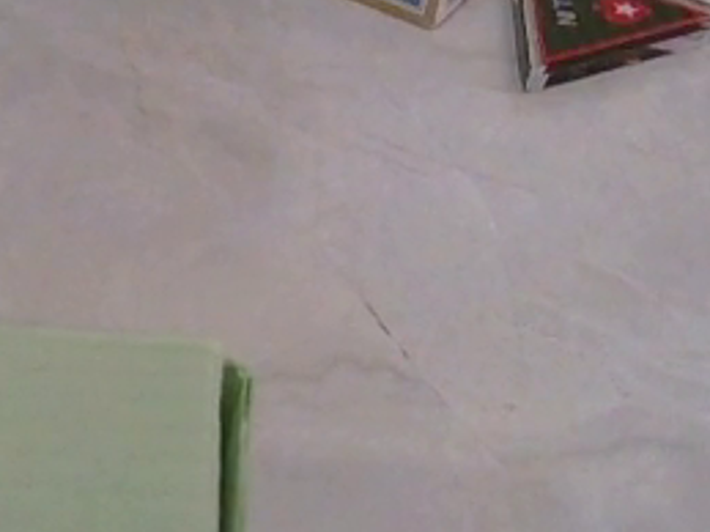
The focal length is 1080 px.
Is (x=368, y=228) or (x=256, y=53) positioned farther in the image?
(x=256, y=53)

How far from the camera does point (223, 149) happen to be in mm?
284

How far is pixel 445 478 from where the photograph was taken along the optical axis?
226 millimetres

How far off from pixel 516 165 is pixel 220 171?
0.254 feet

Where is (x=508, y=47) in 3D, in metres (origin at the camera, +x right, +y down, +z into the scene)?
(0.044, -0.064, 0.330)

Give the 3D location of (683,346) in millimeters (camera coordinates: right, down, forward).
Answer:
(72, 18, 259)

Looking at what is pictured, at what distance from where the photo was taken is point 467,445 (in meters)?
0.233

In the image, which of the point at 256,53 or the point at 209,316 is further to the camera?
the point at 256,53

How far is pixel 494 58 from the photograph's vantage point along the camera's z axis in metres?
0.324

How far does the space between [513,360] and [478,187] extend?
0.181ft

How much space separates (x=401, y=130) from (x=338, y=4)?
59mm

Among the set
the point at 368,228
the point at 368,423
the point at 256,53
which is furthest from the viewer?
the point at 256,53

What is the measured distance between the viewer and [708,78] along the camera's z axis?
1.082ft

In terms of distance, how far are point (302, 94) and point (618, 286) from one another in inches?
3.86

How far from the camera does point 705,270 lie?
276 millimetres

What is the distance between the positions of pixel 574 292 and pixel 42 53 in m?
0.160

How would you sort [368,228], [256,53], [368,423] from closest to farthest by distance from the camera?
1. [368,423]
2. [368,228]
3. [256,53]

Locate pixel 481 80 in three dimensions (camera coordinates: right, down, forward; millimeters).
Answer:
(35, -53, 317)

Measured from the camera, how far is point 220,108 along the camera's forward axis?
0.296 metres

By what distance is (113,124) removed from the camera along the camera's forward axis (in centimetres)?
28.6

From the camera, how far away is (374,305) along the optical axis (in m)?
0.255

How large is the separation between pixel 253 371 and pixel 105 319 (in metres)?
0.036
